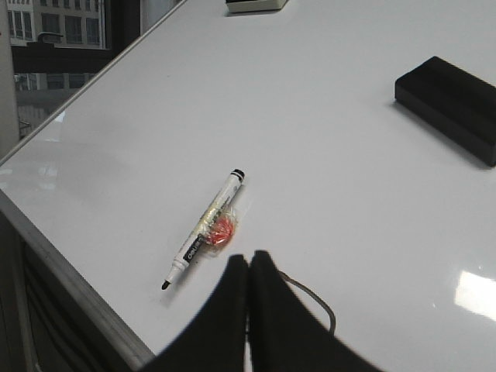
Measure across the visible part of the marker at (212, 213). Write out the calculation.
Actual size ~ 13.7 cm
Edge pixels: (163, 289), (240, 171)
Size in pixels = sqrt((240 - 163)**2 + (289 - 171)**2) = 141 px
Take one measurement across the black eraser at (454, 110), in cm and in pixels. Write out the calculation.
Actual size ~ 5.7 cm
Edge pixels: (440, 130), (477, 78)
Size in pixels = sqrt((477 - 440)**2 + (130 - 78)**2) = 64 px
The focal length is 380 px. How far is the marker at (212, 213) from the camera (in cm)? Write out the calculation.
Depth = focal length * actual size / size in pixels = 380 * 13.7 / 141 = 36.9 cm
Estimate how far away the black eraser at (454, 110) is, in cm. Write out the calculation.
Depth = focal length * actual size / size in pixels = 380 * 5.7 / 64 = 33.8 cm
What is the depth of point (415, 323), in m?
0.270
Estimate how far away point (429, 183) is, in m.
0.332
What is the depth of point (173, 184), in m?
0.452
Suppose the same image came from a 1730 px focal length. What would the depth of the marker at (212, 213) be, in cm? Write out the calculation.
Depth = focal length * actual size / size in pixels = 1730 * 13.7 / 141 = 168.1 cm
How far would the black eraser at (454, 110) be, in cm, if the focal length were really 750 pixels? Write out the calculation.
Depth = focal length * actual size / size in pixels = 750 * 5.7 / 64 = 66.8 cm
